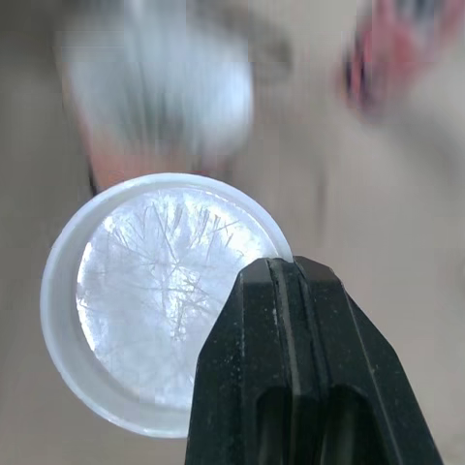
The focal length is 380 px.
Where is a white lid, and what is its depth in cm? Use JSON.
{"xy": [143, 266], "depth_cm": 11.0}
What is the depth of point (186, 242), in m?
0.11
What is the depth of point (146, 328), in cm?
10.9
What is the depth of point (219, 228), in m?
0.11
